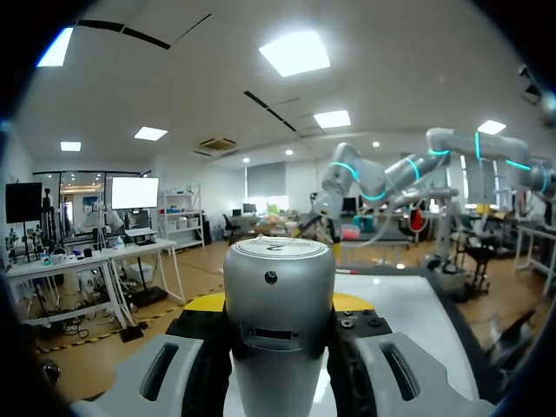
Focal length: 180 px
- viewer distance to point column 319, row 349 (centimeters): 7.1
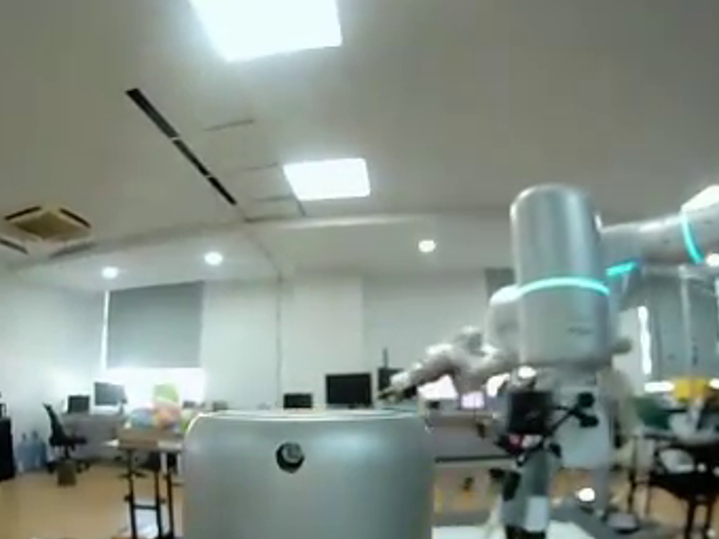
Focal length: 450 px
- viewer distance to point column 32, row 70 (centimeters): 174.2
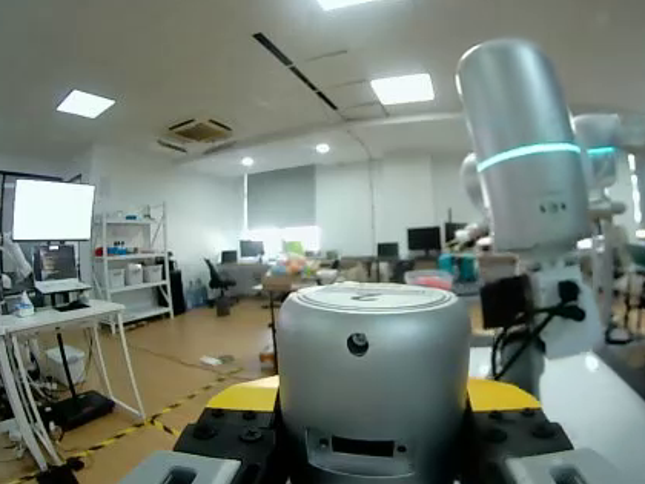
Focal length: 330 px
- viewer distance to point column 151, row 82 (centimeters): 256.1
